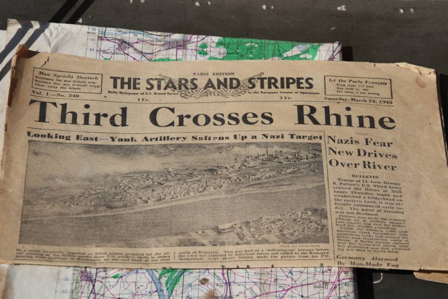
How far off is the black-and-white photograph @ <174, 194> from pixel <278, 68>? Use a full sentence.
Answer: The vector from pixel <278, 68> to the black-and-white photograph @ <174, 194> has a length of 5.0 inches.
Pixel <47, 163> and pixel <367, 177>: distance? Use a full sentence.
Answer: The vector from pixel <47, 163> to pixel <367, 177> has a length of 9.1 inches.
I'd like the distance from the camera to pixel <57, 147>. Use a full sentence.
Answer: The camera is separated from pixel <57, 147> by 18.3 inches.
